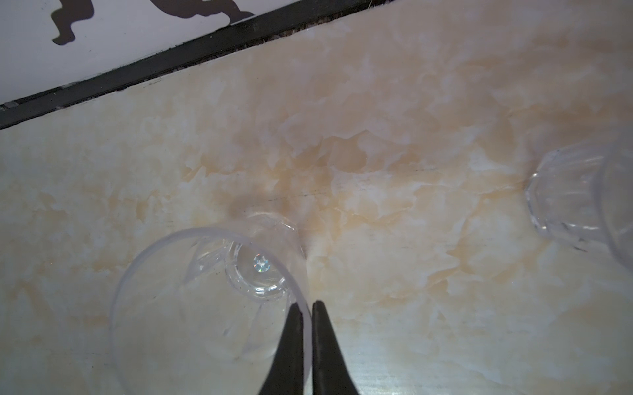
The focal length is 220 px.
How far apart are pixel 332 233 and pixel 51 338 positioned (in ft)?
1.071

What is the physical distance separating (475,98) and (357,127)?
8.0 cm

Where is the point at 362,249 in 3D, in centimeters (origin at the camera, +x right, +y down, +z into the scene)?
(4.1, 4.3, 16.4)

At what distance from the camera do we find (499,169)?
145 millimetres

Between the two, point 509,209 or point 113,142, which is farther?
point 113,142

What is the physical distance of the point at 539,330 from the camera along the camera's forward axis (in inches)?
5.40

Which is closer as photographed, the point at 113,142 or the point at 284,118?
the point at 284,118

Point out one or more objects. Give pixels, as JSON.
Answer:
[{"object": "clear tumbler", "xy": [191, 308]}]

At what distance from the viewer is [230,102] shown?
19.5 cm

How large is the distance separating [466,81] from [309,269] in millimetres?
168

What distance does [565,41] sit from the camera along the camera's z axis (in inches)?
5.46

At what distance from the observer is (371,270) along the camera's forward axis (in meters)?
0.162

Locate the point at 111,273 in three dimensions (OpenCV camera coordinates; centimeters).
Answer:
(-19.6, 8.1, 22.2)

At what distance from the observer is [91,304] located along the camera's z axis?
227mm

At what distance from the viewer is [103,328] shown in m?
0.222

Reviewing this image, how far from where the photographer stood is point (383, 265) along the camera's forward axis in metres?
0.160

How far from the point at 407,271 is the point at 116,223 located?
0.272 m
